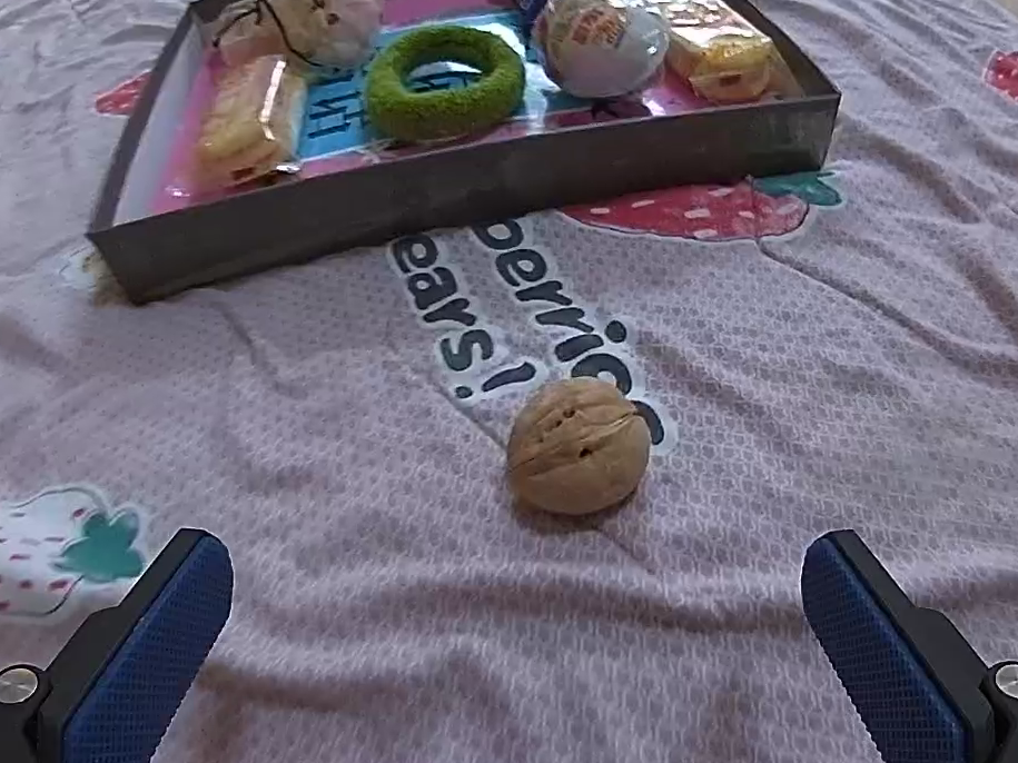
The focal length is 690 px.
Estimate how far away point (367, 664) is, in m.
0.14
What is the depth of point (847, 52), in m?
0.32
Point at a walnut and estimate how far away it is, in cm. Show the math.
Position in the image: (580, 446)
Edge pixels: (507, 447), (649, 447)
Apparent size = 649 - 507 = 142 px
Physical size: about 3.4 cm
Distance = focal length * physical size / apparent size = 690 * 3.4 / 142 = 16.5 cm
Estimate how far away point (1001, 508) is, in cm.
14.8
